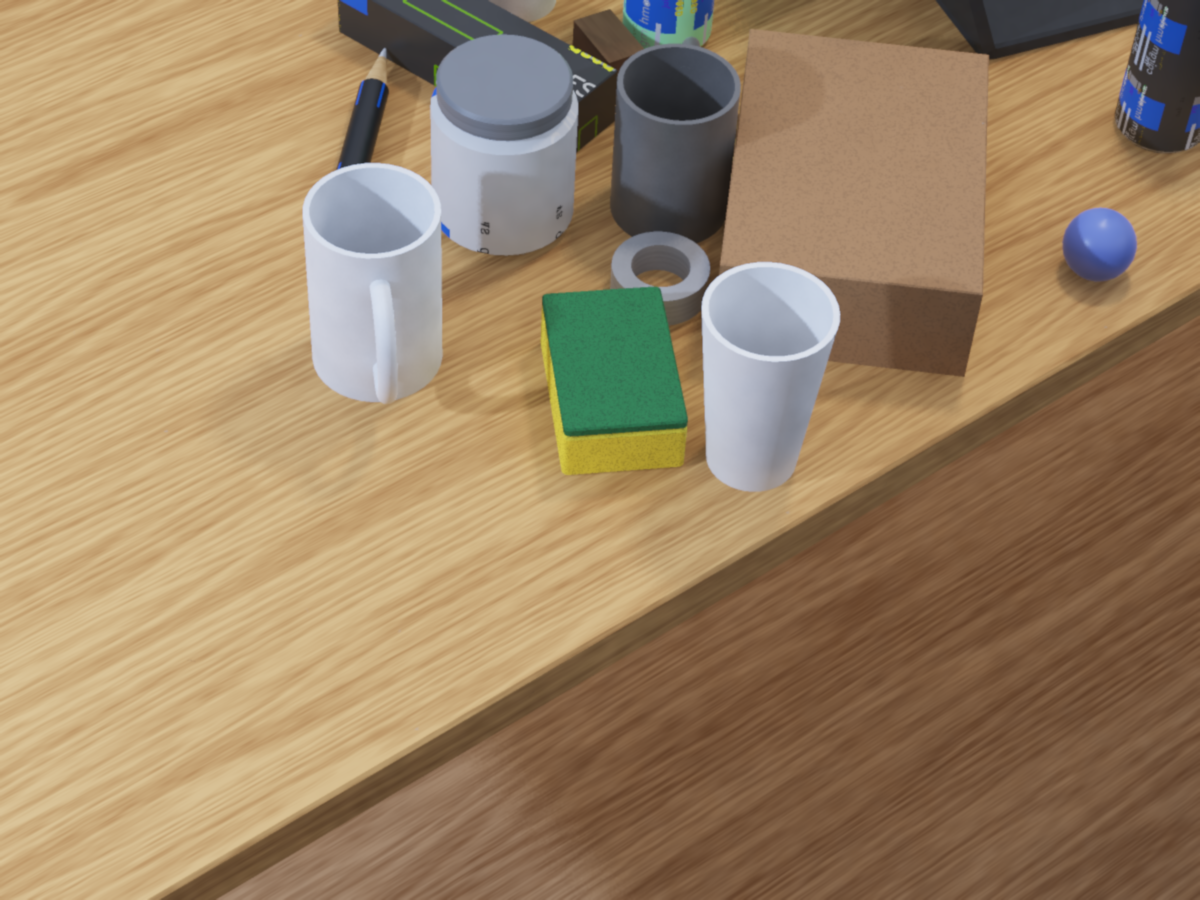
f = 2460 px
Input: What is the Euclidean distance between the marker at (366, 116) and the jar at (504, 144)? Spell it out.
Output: Fourteen centimetres.
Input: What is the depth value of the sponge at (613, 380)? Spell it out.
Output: One hundred twenty-three centimetres.
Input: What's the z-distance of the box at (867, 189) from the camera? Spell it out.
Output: One hundred twenty-nine centimetres.
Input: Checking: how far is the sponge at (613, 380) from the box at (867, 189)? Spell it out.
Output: Eighteen centimetres.
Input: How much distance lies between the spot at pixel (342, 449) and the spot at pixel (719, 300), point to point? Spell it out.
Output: Twenty-one centimetres.
